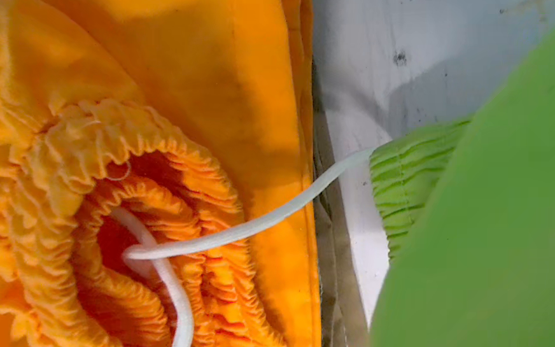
The estimated depth of the spot at pixel (85,232) from the camera is 154 mm.
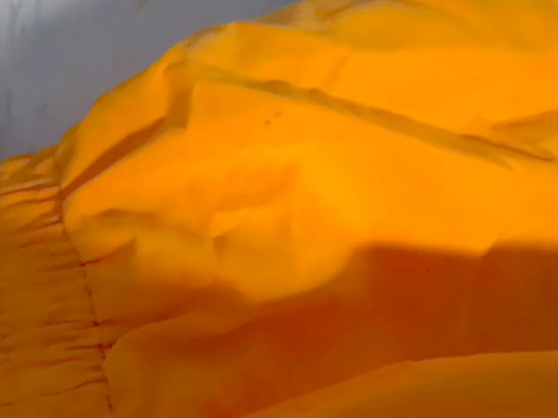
The estimated depth of the spot at pixel (82,377) from the camera is 134 mm.
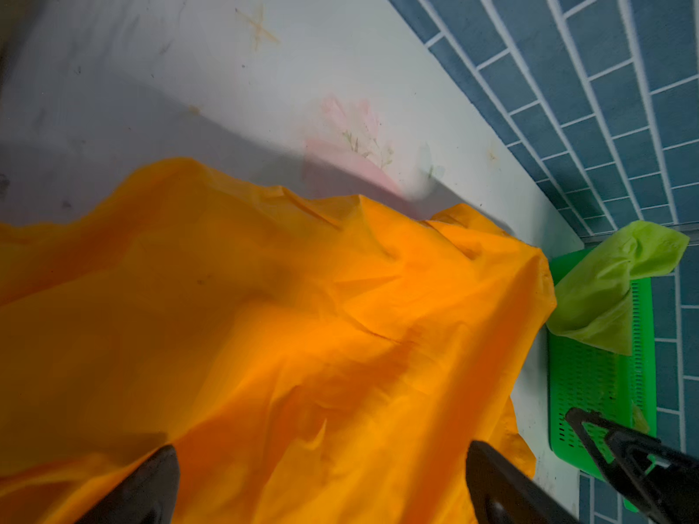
The estimated depth of the spot at pixel (336,506) from the camera is 158 mm.
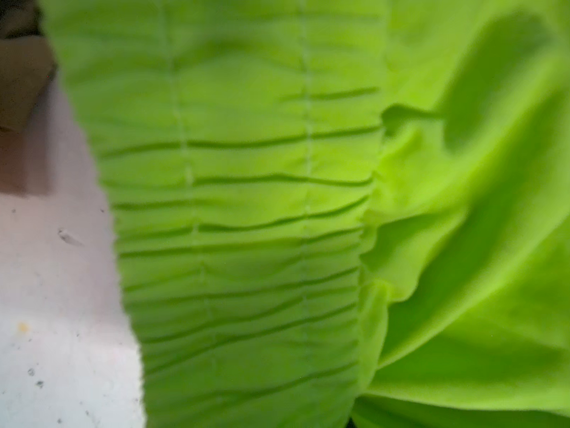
The estimated depth of the spot at pixel (504,251) from the camera is 85 mm.
